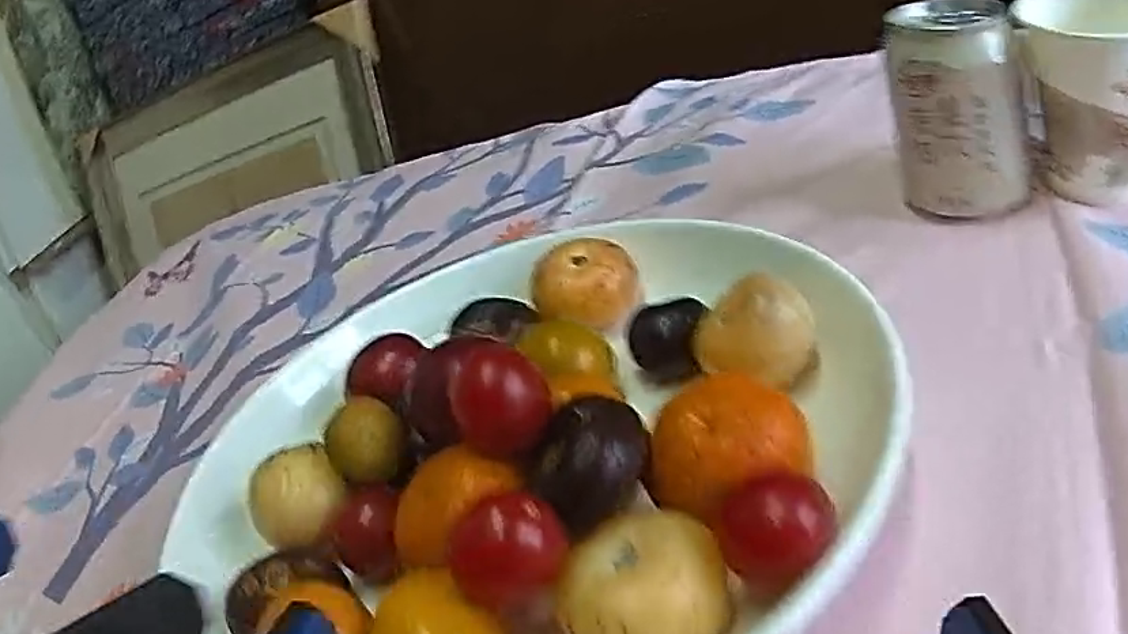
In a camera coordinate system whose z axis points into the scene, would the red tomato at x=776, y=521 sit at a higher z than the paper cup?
no
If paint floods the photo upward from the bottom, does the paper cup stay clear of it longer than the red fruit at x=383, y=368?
yes
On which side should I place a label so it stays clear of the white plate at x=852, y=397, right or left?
left
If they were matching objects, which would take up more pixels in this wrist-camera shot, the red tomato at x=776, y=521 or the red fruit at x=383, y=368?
the red tomato
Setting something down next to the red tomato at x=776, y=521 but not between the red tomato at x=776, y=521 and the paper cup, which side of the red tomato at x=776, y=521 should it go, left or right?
left
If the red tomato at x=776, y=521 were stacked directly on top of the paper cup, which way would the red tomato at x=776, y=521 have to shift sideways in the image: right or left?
right
